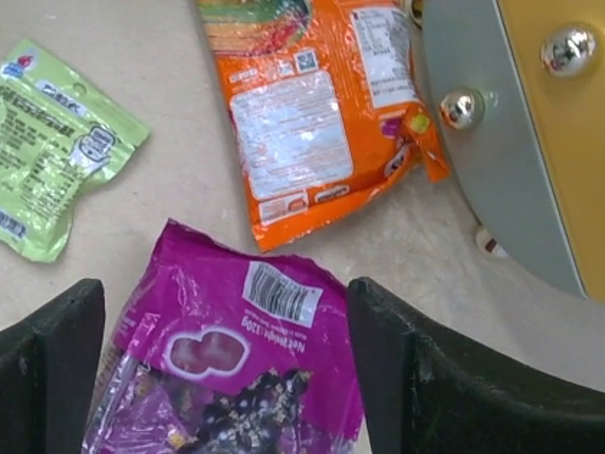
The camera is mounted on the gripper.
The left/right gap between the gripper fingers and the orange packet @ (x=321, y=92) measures 2.1 in right.
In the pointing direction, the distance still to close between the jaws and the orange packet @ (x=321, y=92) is 7.0 in.
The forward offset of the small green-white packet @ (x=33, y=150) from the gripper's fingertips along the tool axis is 5.8 in.
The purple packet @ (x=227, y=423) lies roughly 5.5 in from the fingertips.
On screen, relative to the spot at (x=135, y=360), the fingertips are higher.
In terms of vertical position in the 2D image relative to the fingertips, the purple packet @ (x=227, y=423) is further down.
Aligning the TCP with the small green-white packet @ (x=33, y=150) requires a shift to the left.
